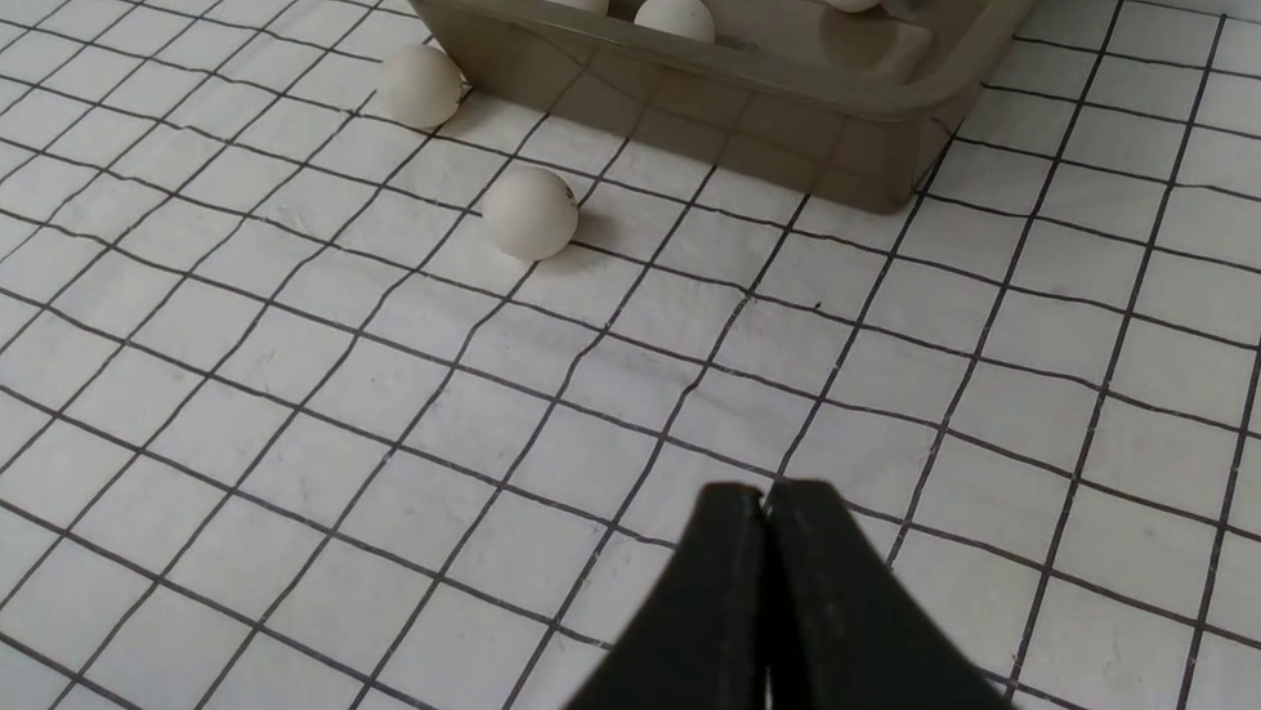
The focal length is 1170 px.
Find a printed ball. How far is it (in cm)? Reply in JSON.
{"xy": [417, 74], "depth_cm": 57.2}
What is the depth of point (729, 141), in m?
0.52
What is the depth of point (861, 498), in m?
0.42
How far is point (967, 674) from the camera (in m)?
0.08
